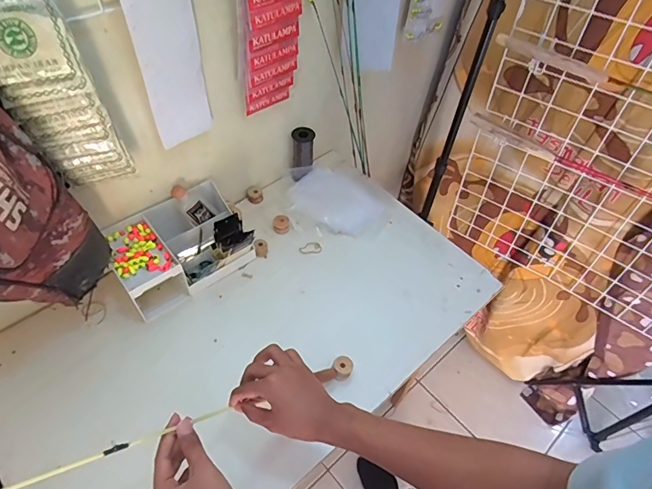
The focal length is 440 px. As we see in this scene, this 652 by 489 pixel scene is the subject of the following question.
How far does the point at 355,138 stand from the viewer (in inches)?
36.82

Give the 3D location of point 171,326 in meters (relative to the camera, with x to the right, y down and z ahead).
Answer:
(-0.261, 0.139, 0.745)

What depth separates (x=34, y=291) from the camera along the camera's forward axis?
0.589 metres

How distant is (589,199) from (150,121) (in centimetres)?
88.6

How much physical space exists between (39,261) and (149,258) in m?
0.181

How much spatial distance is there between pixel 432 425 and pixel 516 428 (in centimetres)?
26.9

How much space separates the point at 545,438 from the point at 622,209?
0.799m

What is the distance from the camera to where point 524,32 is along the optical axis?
81.8 cm

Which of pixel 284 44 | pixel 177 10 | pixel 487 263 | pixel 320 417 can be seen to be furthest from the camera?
pixel 487 263

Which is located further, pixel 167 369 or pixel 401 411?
pixel 401 411

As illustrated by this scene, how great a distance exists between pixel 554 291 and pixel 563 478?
0.892 m

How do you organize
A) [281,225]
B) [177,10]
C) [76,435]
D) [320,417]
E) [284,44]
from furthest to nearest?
[281,225] → [284,44] → [76,435] → [177,10] → [320,417]

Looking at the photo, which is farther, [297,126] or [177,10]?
[297,126]

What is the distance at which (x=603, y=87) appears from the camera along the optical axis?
787 millimetres

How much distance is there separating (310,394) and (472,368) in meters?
1.093

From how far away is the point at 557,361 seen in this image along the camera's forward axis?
4.304 feet

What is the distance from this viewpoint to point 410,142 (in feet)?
4.270

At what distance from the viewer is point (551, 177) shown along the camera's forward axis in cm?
102.9

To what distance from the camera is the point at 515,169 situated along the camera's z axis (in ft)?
3.393

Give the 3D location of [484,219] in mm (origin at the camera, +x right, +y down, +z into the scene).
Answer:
(416, -67, 1158)

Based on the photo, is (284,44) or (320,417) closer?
(320,417)

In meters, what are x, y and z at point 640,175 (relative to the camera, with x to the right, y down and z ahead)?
(0.613, -0.136, 0.860)

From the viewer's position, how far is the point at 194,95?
0.675m
